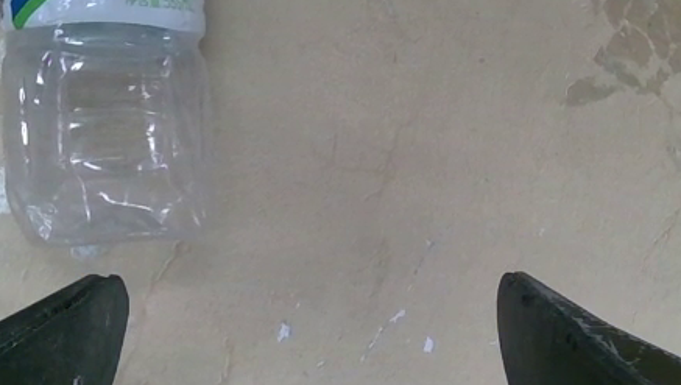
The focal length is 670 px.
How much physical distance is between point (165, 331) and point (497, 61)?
7.73 inches

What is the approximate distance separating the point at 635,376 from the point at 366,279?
21.9 centimetres

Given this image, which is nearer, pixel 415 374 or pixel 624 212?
pixel 415 374

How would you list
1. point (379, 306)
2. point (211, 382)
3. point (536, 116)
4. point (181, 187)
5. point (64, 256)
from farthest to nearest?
point (536, 116) > point (379, 306) > point (211, 382) > point (64, 256) > point (181, 187)

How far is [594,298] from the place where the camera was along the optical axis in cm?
35.1

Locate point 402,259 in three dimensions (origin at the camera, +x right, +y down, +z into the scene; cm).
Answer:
(2.9, 3.1, 31.0)

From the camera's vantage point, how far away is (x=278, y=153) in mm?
286

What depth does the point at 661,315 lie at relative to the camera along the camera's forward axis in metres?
0.368

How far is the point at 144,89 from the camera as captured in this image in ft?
0.673

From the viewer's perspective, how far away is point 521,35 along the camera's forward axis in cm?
32.8

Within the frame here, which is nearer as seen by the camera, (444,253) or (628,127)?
(444,253)

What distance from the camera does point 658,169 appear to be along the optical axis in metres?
0.364

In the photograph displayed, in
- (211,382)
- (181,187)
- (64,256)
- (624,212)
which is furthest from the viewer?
(624,212)

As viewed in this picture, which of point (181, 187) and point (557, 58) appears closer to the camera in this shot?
point (181, 187)

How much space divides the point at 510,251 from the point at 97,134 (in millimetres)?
209

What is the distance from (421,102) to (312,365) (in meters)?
0.128

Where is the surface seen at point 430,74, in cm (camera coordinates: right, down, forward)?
(4.2, -5.5, 31.1)

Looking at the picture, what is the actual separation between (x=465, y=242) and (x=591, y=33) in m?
0.129

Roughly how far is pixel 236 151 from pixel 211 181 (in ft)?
0.053

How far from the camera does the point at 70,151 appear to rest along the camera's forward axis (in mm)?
198

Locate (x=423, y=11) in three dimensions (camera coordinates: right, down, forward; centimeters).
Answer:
(3.8, -8.4, 30.8)

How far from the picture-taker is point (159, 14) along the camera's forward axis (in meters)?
0.204

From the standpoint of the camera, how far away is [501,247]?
329mm
